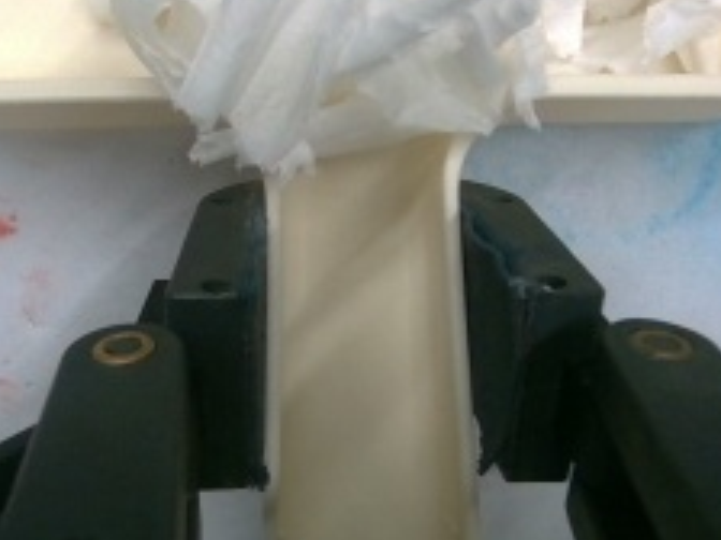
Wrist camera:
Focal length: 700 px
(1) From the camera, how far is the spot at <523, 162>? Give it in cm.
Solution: 11.6 cm
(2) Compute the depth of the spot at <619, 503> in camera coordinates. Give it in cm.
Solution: 6.8 cm
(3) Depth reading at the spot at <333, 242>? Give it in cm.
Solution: 9.6 cm
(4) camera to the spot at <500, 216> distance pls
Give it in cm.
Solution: 8.9 cm
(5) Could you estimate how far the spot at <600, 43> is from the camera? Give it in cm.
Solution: 9.9 cm
